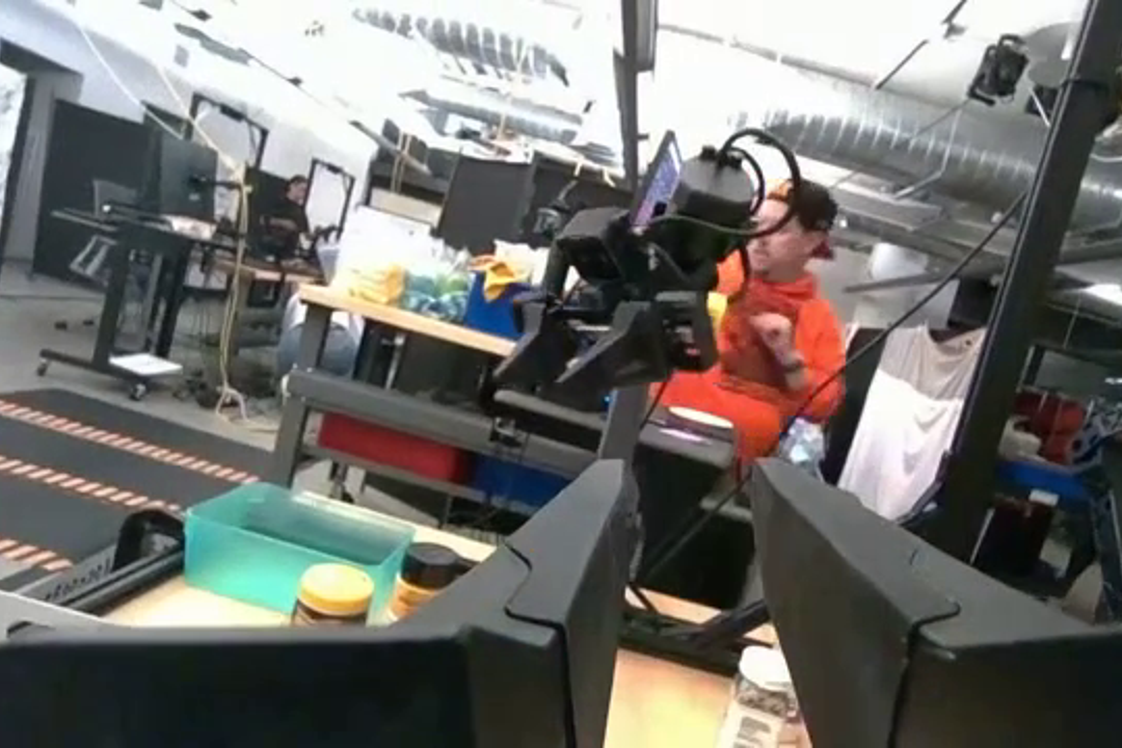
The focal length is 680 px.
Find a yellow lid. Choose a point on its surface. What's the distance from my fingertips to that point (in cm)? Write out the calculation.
Where the fingertips would meet: pixel (680, 498), depth ≈ 11.0 cm
Yellow lid: pixel (333, 584), depth ≈ 46.0 cm
Forward = object depth − fingertip depth = 46.0 − 11.0 = 35.0 cm
Right of the fingertips ≈ -20.6 cm
Down from the fingertips ≈ 12.1 cm
Total distance = √(forward² + right² + down²) = √(35.0² + (-20.6)² + 12.1²) = 42.4 cm
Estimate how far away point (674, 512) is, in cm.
123.1
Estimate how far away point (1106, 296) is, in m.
4.90
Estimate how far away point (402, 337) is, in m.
2.58
